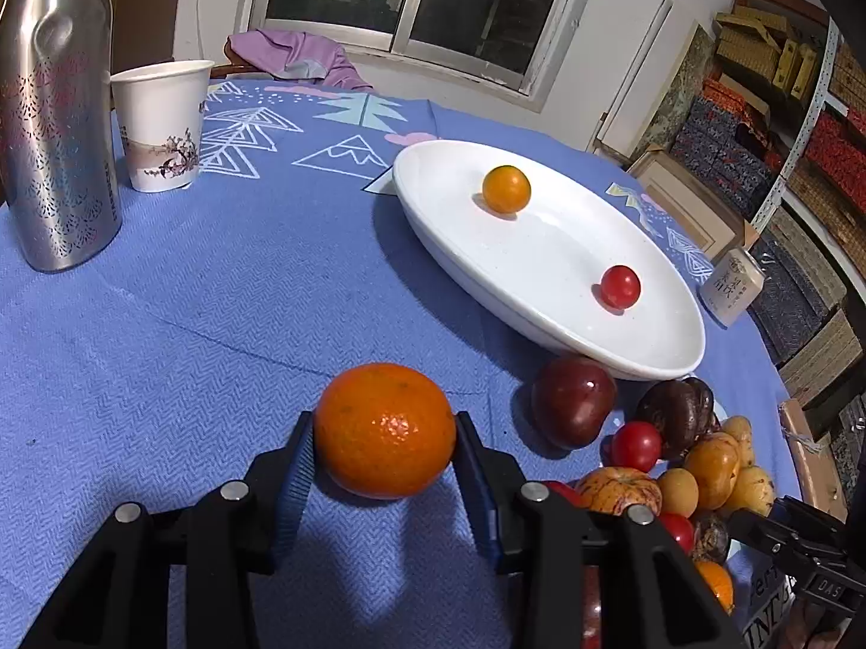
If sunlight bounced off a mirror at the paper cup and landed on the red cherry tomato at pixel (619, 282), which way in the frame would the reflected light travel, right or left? Right
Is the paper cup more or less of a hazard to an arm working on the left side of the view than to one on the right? More
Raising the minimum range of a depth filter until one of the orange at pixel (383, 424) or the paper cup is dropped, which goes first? The orange
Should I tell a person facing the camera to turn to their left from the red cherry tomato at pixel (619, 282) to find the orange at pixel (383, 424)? No
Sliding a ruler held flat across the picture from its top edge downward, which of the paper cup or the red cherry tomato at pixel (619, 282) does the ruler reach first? The paper cup
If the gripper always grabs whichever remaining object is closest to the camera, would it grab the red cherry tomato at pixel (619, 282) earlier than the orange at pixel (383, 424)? No
